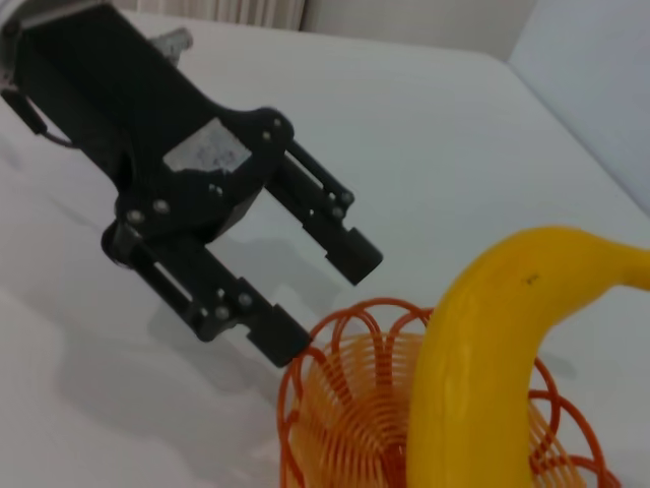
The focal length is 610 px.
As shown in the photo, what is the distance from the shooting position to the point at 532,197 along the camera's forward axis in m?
0.450

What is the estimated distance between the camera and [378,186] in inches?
16.24

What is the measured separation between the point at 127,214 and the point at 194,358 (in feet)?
0.370

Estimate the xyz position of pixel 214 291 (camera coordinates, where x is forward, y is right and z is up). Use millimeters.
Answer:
(190, -36, -14)

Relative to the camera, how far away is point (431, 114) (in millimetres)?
505

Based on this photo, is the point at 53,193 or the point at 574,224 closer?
the point at 53,193

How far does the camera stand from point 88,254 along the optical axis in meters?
0.307

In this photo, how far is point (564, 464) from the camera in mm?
248

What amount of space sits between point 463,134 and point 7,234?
1.104 ft

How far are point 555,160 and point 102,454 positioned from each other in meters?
0.405

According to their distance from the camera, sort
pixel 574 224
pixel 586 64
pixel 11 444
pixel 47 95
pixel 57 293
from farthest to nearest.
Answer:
1. pixel 586 64
2. pixel 574 224
3. pixel 57 293
4. pixel 11 444
5. pixel 47 95

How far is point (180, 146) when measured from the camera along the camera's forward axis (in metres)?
0.195

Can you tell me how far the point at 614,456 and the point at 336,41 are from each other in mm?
411

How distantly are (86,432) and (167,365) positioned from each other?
0.141ft

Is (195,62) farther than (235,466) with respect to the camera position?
Yes

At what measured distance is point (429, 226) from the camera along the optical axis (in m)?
0.394

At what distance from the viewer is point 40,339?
26.6cm

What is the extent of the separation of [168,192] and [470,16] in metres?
0.795

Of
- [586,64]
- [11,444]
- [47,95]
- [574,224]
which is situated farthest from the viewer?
[586,64]

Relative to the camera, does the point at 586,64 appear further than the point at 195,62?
Yes

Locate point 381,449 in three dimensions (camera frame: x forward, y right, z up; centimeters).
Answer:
(25.3, 2.0, -8.4)

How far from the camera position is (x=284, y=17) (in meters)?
1.338

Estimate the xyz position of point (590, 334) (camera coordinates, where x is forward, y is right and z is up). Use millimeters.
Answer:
(357, 149, -52)
